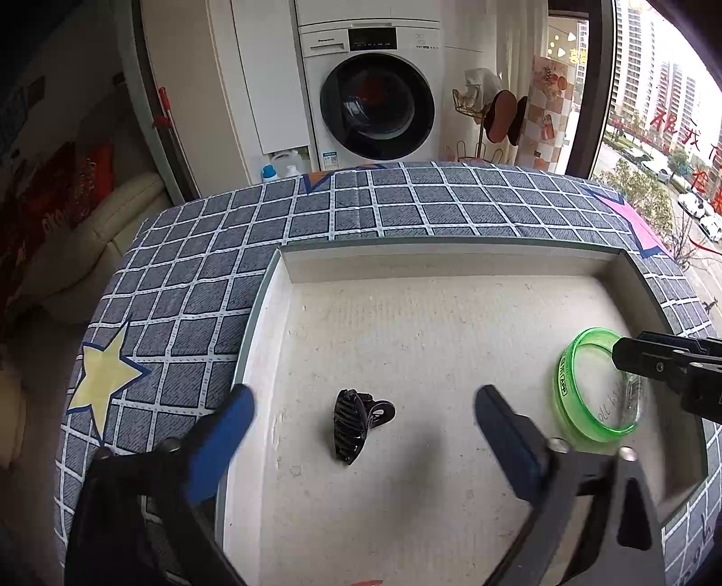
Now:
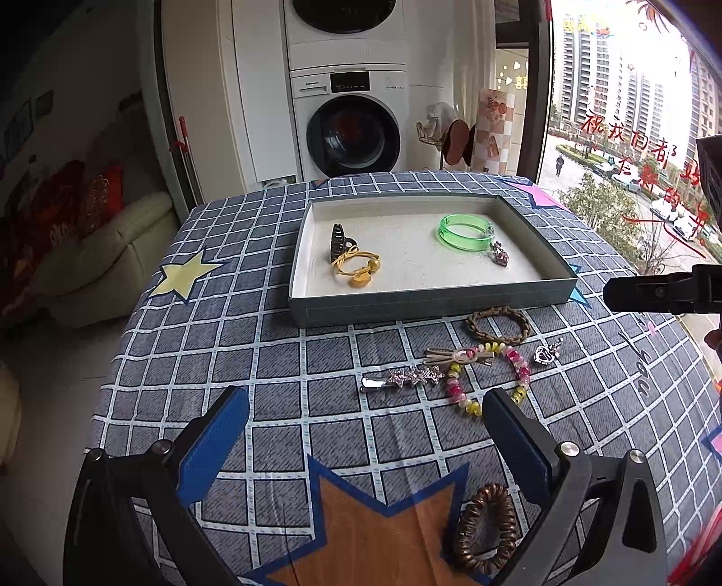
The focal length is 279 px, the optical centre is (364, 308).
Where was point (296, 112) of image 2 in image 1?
[307, 72]
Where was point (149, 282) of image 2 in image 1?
[71, 375]
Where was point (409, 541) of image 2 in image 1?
out of view
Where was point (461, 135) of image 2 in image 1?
[508, 108]
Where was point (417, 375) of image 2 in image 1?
out of view
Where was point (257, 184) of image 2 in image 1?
[263, 156]
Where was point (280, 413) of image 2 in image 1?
out of view
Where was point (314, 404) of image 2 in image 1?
out of view
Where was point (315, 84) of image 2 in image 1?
[329, 41]
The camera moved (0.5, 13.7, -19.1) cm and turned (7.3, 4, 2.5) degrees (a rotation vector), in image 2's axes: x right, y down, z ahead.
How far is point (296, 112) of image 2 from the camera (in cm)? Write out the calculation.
In image 1: (307, 72)
Lens distortion: too large to triangulate
Depth by eye ≈ 112.7 cm
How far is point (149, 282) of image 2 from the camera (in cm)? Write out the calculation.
In image 1: (71, 375)
Lens distortion: too large to triangulate
Depth by eye ≈ 31.5 cm
